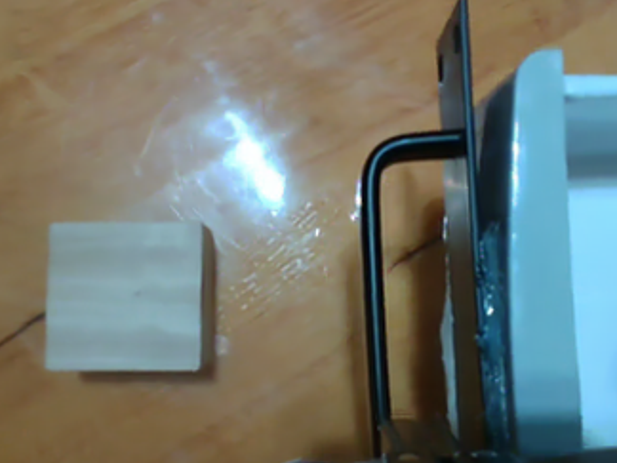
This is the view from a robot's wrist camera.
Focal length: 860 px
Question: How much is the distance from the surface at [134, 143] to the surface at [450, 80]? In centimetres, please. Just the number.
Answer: 19.1

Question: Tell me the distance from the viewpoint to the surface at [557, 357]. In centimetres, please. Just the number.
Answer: 20.7

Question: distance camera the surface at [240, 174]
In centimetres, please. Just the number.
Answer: 39.6

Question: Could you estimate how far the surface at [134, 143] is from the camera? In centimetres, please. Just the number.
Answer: 39.5

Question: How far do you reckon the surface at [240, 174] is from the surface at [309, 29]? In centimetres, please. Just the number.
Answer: 7.5

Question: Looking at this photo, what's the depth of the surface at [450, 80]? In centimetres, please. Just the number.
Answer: 24.7

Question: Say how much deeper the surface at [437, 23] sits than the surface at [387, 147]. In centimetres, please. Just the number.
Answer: 16.9

